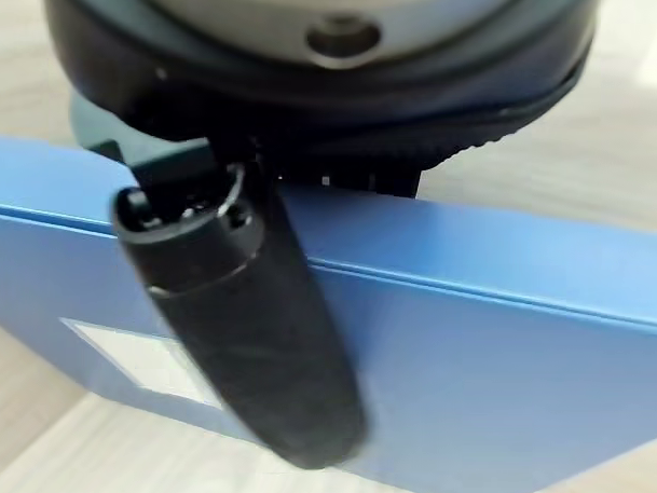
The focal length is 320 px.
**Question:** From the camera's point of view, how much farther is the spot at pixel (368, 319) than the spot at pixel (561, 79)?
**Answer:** 0.021 m

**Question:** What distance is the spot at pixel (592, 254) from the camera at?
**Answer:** 0.071 m

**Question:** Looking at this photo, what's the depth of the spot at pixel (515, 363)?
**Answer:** 0.078 m

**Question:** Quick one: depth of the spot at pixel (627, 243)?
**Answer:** 0.073 m

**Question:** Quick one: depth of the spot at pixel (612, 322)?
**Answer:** 0.062 m

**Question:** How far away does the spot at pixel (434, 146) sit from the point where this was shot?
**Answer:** 0.067 m

